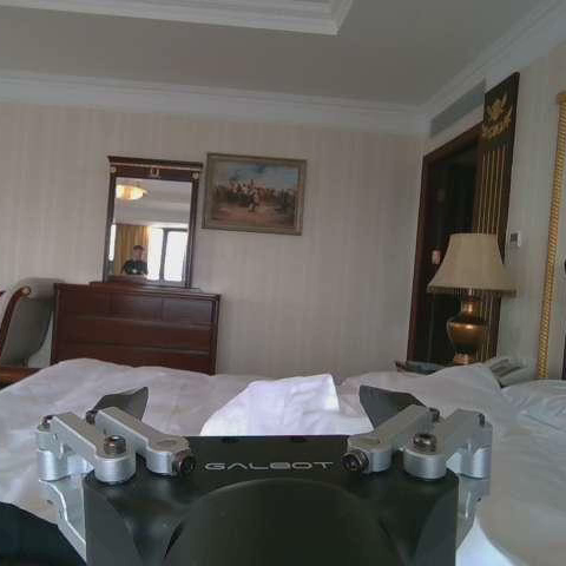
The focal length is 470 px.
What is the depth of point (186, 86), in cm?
359.9
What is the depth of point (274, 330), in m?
3.692
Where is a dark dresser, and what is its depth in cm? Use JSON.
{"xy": [118, 323], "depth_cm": 319.3}
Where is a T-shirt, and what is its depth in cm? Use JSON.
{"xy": [135, 265], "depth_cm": 362.2}
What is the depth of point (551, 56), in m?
2.299
